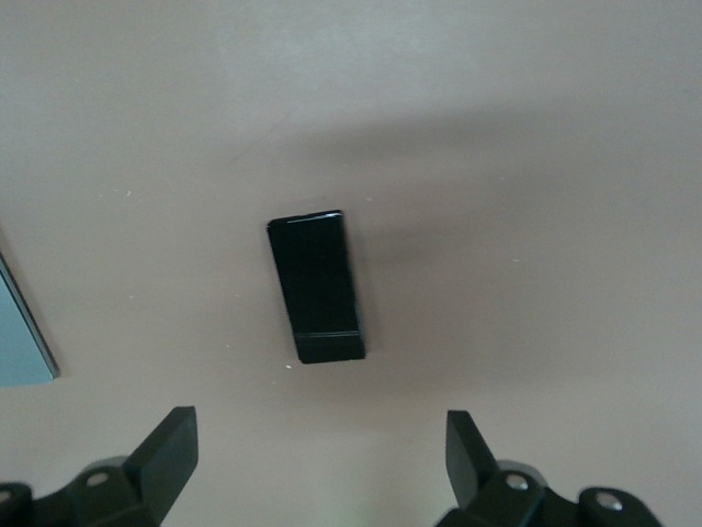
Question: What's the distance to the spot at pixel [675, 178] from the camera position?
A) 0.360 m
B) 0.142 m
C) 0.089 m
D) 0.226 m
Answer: A

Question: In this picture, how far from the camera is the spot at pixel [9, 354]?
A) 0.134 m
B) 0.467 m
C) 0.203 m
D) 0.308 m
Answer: B

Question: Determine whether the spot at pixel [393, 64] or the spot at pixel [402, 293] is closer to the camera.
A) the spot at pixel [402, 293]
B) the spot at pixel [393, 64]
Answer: B

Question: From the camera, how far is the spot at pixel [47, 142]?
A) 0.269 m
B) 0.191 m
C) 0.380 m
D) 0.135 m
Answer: C

